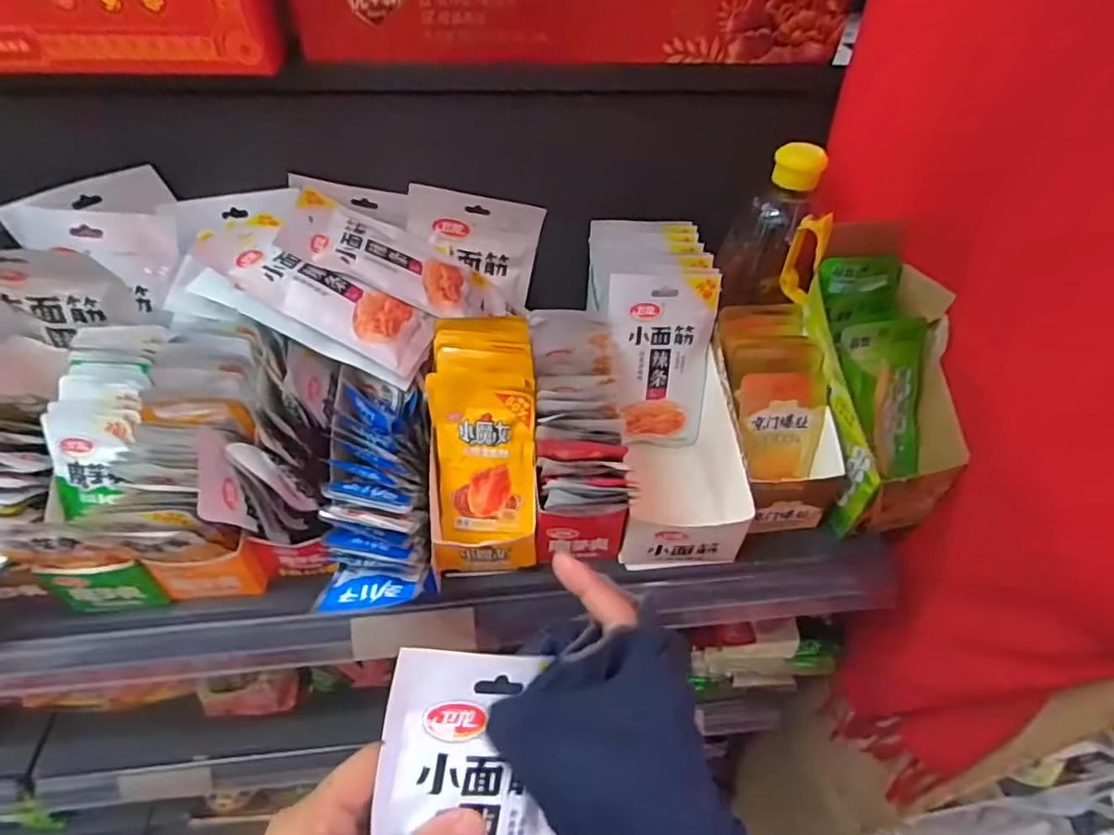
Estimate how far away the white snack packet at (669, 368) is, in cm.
58.1
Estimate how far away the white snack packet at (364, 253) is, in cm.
55.0
